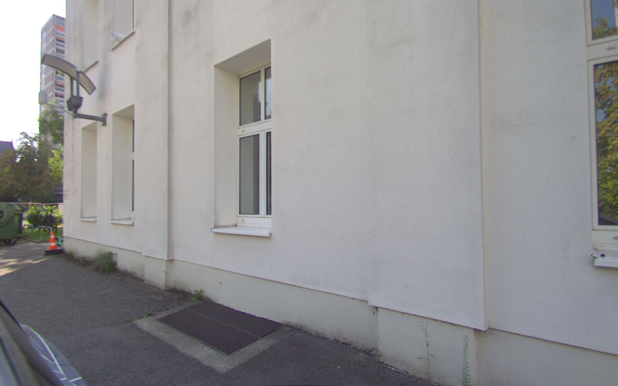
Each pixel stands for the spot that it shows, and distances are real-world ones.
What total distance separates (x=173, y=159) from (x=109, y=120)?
2875 mm

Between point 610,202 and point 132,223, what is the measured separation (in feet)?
21.2

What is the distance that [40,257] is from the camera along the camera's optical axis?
373 inches

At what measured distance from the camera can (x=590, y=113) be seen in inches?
76.2

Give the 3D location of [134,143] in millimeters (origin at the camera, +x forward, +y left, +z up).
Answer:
(6069, 3213, 887)

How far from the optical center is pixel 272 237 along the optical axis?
13.7ft

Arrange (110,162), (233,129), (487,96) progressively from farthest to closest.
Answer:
(110,162), (233,129), (487,96)

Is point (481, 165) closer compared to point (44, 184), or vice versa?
point (481, 165)

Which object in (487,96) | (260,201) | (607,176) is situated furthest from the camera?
(260,201)

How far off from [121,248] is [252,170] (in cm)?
337

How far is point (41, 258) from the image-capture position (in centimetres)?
866

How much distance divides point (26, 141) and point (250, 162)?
199ft

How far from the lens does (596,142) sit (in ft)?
6.34

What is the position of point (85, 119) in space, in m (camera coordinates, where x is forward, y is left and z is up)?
(7.95, 5.42, 1.74)

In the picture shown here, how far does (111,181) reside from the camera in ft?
22.5

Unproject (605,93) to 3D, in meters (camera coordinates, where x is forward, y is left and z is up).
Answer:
(1.88, -1.77, 0.56)

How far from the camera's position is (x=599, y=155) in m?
1.91

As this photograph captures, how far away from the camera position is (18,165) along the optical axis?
166ft

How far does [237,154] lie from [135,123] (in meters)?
3.79

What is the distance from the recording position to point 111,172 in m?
6.87

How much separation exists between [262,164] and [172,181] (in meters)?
1.75

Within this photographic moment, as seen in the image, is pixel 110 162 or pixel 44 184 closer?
pixel 110 162

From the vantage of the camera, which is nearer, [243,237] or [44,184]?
[243,237]
